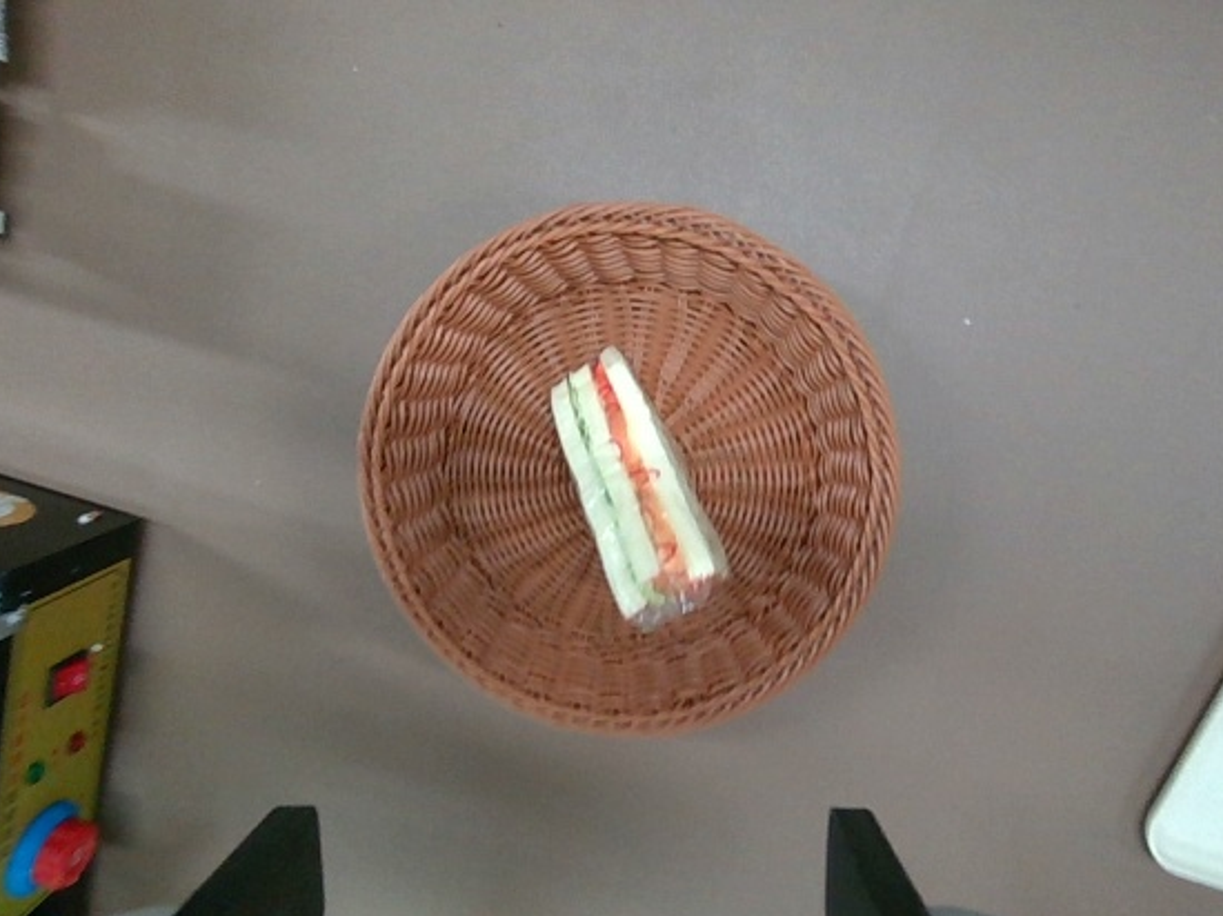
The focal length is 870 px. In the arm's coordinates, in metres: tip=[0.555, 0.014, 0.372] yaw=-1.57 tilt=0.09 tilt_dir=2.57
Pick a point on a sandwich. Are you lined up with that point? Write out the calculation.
Sandwich: pixel (637, 496)
Spot straight below the gripper: (643, 524)
Offset right in the image ≈ -0.004 m
Offset up in the image ≈ 0.012 m
Image right, in the arm's axes = (cos(yaw), sin(yaw)) = (cos(-1.57), sin(-1.57)) = (0.001, -1.000)
Image up, in the arm's axes = (-sin(yaw), cos(yaw)) = (1.000, 0.001)
Move = offset right × image right + offset up × image up = -0.004 × (0.001, -1.000) + 0.012 × (1.000, 0.001) = (0.012, 0.004) m
Goal = tip + move = (0.555, 0.014) + (0.012, 0.004) = (0.567, 0.018) m
Length of the move = √(0.012² + 0.004²) = 0.013 m
Lined up (within 0.02 m)? 0.013 < 0.02, so yes
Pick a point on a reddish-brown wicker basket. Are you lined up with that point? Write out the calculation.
Reddish-brown wicker basket: pixel (441, 445)
Spot straight below the gripper: (643, 524)
Offset right in the image ≈ -0.123 m
Offset up in the image ≈ 0.028 m
Image right, in the arm's axes = (cos(yaw), sin(yaw)) = (cos(-1.57), sin(-1.57)) = (0.001, -1.000)
Image up, in the arm's axes = (-sin(yaw), cos(yaw)) = (1.000, 0.001)
Move = offset right × image right + offset up × image up = -0.123 × (0.001, -1.000) + 0.028 × (1.000, 0.001) = (0.028, 0.123) m
Goal = tip + move = (0.555, 0.014) + (0.028, 0.123) = (0.583, 0.137) m
Length of the move = √(0.028² + 0.123²) = 0.126 m
Lined up (within 0.02 m)? 0.126 ≥ 0.02, so no
